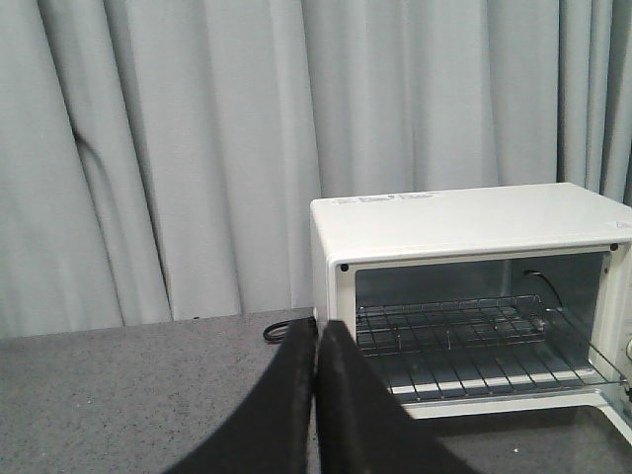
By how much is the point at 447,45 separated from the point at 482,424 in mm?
487

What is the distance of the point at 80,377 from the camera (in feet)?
2.06

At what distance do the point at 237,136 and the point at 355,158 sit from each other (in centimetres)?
17.8

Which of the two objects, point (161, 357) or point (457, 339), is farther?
point (161, 357)

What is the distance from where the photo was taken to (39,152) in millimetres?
654

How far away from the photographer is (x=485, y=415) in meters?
0.53

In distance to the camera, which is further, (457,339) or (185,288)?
(185,288)

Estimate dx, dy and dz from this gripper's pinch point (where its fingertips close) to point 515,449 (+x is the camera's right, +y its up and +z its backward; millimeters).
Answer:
(196, -196, -367)

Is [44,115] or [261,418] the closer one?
[261,418]

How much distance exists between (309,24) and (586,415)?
57.8 cm

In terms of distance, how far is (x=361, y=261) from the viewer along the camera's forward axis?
452 mm

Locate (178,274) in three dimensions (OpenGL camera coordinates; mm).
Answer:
(-207, -85, -730)

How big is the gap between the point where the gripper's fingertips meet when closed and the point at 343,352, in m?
0.02

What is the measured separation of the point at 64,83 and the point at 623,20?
79.2 cm

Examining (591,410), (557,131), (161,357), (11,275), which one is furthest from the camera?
(557,131)

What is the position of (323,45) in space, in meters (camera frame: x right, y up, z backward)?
(0.009, 0.240, -0.685)

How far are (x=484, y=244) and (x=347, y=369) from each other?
406mm

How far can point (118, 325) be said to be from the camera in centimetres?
74.7

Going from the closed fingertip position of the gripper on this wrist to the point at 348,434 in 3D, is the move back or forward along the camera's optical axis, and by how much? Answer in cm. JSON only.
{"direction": "back", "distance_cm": 4.7}

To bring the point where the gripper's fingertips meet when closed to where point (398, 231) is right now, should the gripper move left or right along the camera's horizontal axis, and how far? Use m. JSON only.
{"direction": "right", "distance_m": 0.086}

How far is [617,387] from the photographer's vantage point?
1.667ft

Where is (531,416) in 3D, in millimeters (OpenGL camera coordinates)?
(230, -213, -525)

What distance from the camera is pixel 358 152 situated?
2.399 feet

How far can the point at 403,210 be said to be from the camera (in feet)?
1.88

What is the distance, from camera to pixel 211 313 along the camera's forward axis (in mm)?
761

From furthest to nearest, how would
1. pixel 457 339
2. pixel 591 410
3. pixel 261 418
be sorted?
pixel 457 339 > pixel 591 410 > pixel 261 418

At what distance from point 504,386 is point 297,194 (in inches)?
14.51
